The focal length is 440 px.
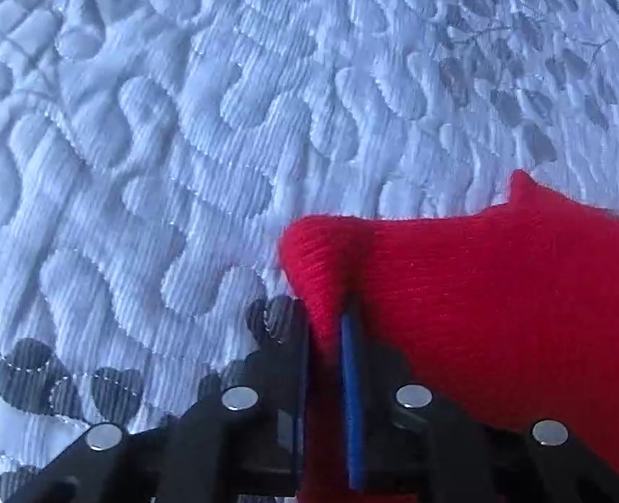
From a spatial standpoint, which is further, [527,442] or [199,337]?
[199,337]

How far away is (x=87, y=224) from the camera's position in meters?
0.123

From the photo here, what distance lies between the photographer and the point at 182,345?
126 mm

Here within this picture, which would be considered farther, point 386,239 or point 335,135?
point 335,135

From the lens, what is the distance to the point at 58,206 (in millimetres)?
120

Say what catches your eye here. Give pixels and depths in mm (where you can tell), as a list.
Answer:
- quilted bedspread [108,69]: 135 mm
- red knitted garment [526,327]

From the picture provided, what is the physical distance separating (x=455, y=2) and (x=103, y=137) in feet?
0.627

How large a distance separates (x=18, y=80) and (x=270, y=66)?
0.095m

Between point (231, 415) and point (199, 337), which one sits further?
point (199, 337)

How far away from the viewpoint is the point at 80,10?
0.438 ft

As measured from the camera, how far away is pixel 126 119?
0.135 metres

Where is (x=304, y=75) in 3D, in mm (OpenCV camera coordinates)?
(-2, -67, 161)

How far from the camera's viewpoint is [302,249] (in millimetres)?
132

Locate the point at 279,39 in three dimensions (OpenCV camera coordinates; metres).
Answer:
(-0.012, -0.083, 0.160)

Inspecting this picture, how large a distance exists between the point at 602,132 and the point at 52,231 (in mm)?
296

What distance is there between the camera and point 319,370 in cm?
11.7

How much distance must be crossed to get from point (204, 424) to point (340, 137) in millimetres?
119

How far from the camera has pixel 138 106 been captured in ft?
0.449
